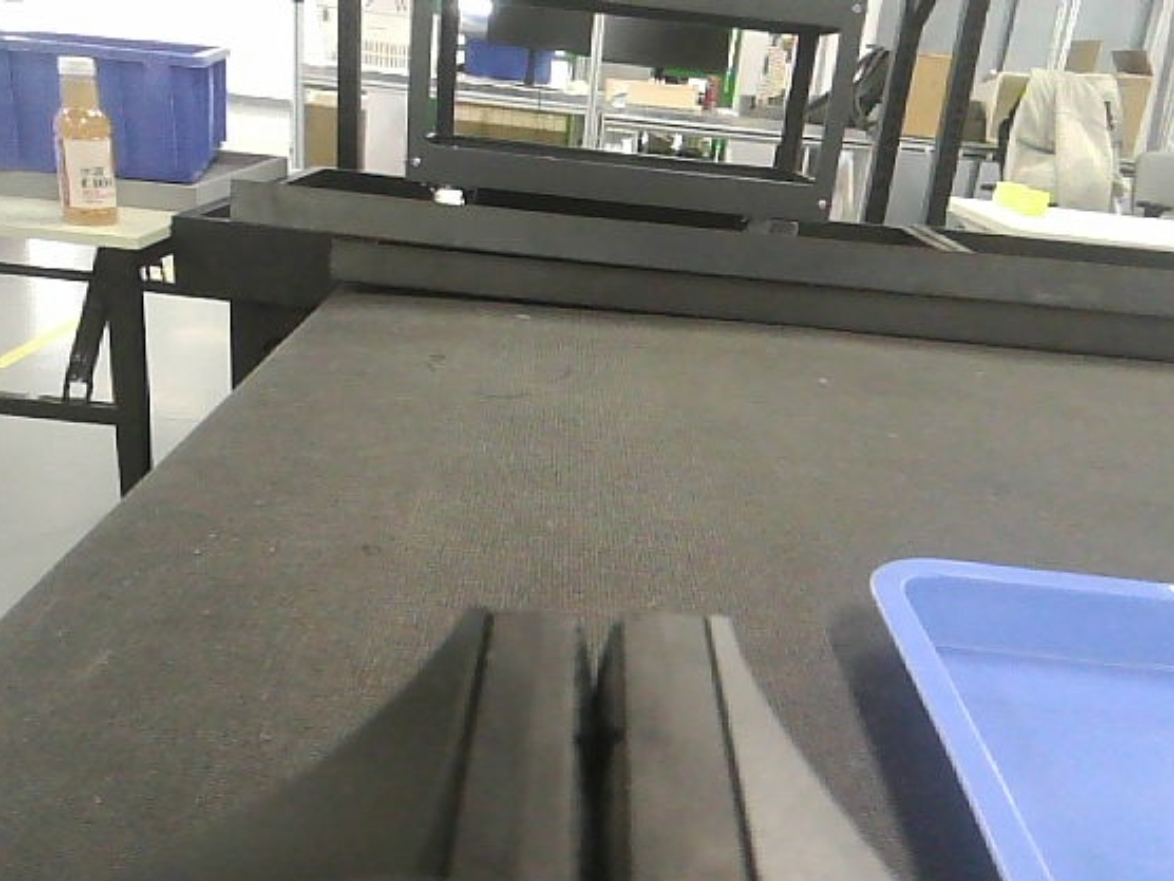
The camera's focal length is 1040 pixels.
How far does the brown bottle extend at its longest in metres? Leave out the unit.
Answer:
0.189
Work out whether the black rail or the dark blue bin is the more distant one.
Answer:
dark blue bin
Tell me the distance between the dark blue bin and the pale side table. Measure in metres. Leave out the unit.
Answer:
0.197
